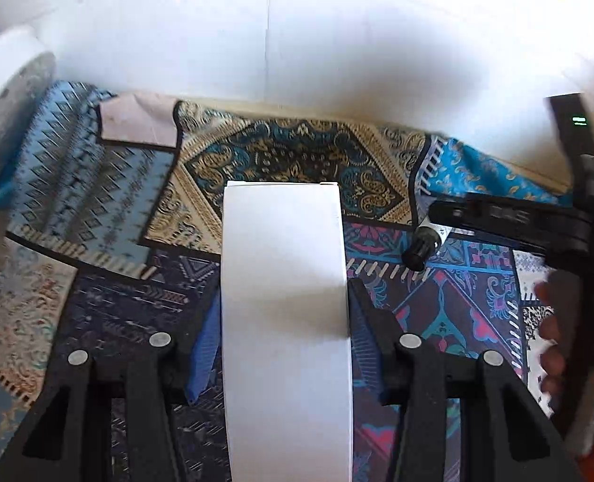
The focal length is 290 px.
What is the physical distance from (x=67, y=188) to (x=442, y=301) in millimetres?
366

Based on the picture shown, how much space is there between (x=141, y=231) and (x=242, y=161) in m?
0.114

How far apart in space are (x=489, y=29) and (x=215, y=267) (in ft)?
0.947

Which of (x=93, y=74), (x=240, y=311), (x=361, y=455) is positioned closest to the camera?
(x=240, y=311)

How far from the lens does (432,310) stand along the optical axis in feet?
0.704

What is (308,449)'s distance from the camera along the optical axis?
9.2 cm

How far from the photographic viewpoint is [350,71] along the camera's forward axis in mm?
203

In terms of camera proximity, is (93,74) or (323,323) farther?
(93,74)

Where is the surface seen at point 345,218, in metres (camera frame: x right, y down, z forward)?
(0.042, -0.020, 0.250)

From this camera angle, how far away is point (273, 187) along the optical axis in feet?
0.375

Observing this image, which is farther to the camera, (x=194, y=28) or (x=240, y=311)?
(x=194, y=28)

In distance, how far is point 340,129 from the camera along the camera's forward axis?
23.3cm

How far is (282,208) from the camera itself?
112 millimetres

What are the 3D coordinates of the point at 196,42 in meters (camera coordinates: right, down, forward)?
(-0.083, -0.163, 0.188)

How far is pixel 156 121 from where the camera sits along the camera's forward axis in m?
0.234

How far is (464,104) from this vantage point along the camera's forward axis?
20.6 cm

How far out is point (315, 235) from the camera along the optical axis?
110mm

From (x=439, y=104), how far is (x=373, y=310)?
8.22 inches

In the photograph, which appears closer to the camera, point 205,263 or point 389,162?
point 205,263

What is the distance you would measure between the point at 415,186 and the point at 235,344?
24.0cm

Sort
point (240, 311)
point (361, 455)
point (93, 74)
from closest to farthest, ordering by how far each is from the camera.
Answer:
point (240, 311), point (361, 455), point (93, 74)

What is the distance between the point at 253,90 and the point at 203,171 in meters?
0.088

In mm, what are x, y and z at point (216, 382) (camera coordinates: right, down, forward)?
(-53, 97, 176)
